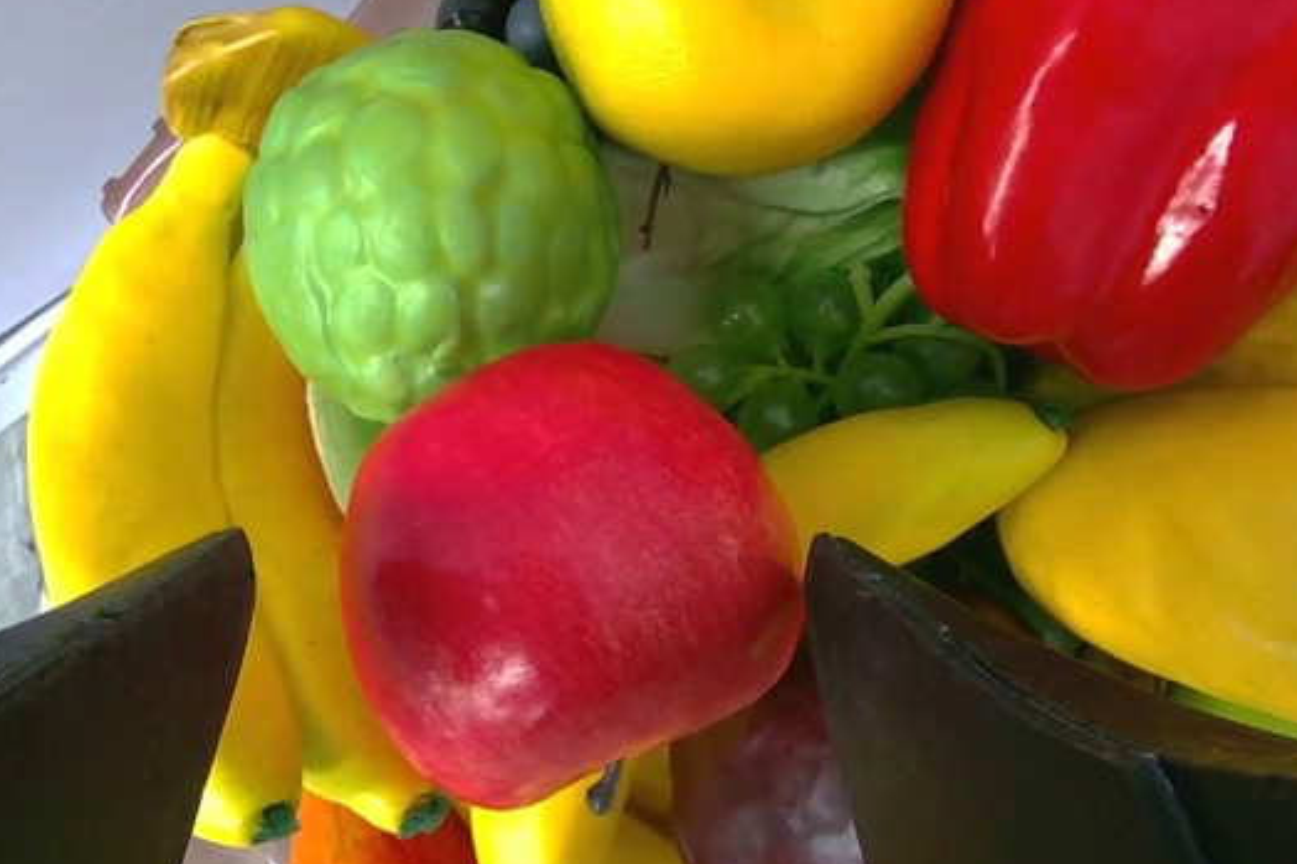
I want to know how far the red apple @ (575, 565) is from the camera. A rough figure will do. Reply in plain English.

14 centimeters.

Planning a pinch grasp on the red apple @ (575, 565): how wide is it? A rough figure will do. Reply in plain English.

The red apple @ (575, 565): about 7 centimeters.

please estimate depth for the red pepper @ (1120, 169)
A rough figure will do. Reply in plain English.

14 centimeters.

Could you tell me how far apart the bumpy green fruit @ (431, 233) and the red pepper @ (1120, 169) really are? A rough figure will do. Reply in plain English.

Looks like 11 centimeters.

